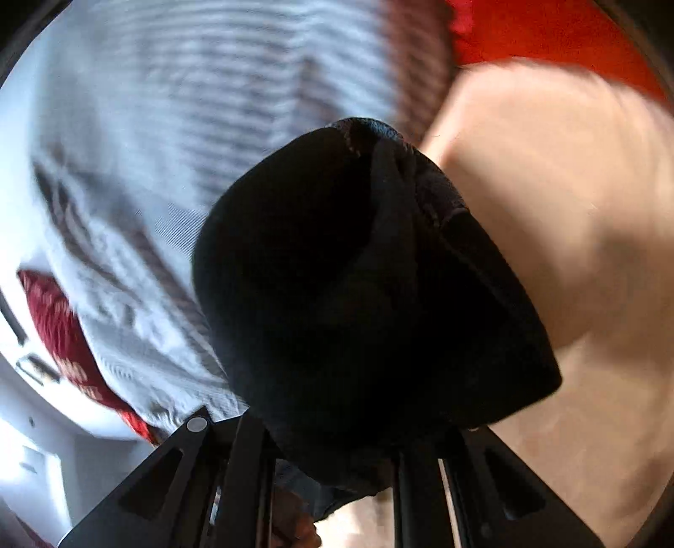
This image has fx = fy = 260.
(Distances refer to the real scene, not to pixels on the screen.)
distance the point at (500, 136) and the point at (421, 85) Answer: Roughly 64 mm
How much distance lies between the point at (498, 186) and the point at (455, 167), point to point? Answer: Roughly 32 mm
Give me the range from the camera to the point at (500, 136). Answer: Roughly 94 mm
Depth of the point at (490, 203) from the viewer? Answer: Roughly 105 mm
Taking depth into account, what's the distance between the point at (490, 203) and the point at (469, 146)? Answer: Roughly 37 mm
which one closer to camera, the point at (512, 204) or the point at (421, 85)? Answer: The point at (512, 204)
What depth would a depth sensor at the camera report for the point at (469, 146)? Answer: Roughly 113 mm
